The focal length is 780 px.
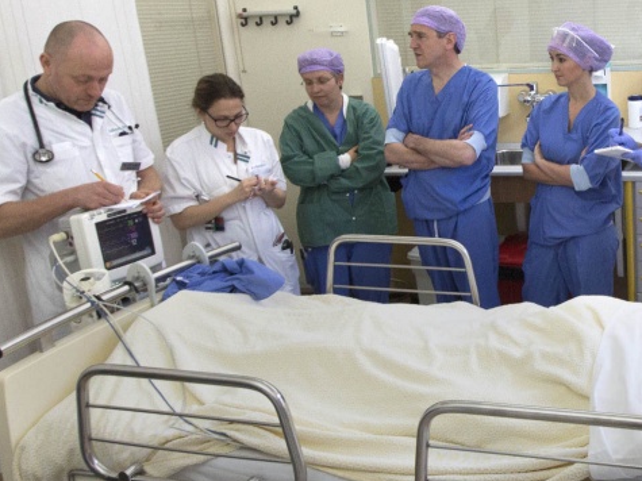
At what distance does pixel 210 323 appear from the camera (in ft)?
7.34

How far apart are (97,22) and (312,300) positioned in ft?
4.64

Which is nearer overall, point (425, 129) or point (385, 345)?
point (385, 345)

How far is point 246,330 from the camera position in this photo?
221 cm

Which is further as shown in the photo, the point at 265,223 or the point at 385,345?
the point at 265,223

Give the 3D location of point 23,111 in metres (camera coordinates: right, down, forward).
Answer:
(-0.93, -0.41, 2.53)

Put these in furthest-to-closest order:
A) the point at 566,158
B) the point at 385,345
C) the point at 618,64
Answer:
1. the point at 618,64
2. the point at 566,158
3. the point at 385,345

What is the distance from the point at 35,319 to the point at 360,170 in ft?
4.54

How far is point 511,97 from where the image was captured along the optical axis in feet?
13.8

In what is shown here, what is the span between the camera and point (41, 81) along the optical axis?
2567mm

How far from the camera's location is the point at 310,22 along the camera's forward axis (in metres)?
4.50

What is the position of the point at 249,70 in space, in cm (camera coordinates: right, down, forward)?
(-42, -101, 470)

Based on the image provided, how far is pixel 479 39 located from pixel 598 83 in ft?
2.41

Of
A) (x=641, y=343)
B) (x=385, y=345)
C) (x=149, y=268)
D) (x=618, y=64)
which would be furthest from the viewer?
(x=618, y=64)

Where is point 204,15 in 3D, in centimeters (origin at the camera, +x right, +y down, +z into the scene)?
(-67, -130, 454)

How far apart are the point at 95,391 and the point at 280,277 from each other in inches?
28.3

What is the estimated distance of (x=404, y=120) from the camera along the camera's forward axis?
3.28m

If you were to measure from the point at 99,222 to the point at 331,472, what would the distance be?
1032mm

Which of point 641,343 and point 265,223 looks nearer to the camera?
point 641,343

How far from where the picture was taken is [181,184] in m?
3.09

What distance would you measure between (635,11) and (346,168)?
6.01 ft

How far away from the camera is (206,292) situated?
7.85 feet

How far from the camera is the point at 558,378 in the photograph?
1.71 m
